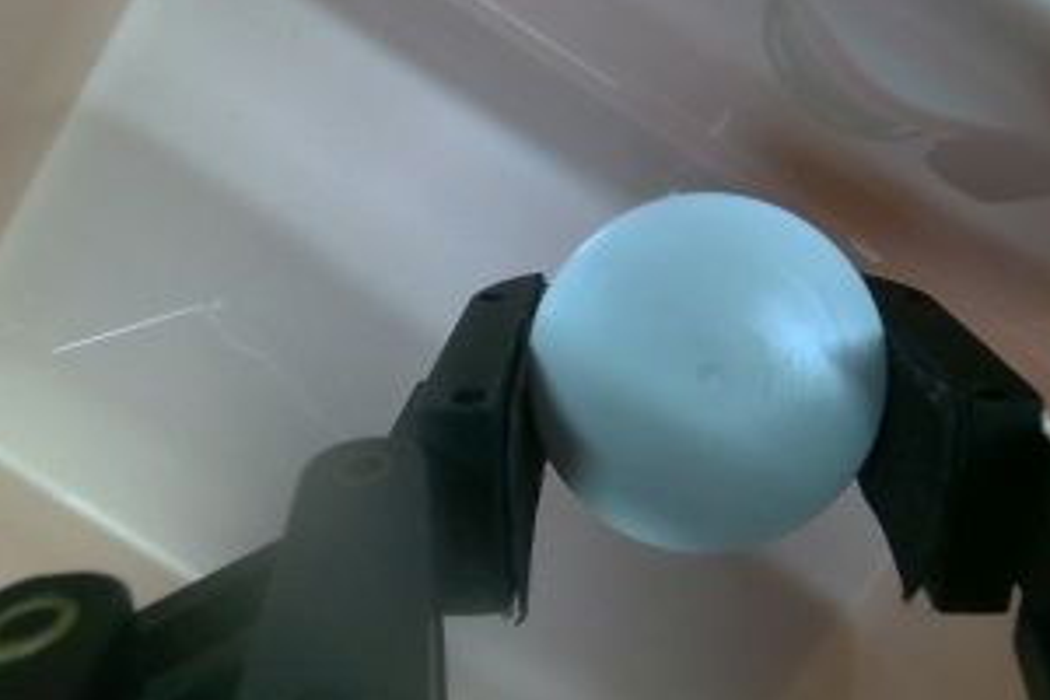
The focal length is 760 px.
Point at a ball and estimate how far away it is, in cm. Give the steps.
Position in the image: (705, 337)
Endpoints: (707, 194), (707, 551)
Apparent size = 551 - 194 = 357 px
Real size ≈ 4.0 cm
Depth = focal length × real size / apparent size = 760 × 4.0 / 357 = 8.5 cm
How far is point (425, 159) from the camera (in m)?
0.162
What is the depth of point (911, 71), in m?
0.157
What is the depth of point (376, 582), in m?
0.056
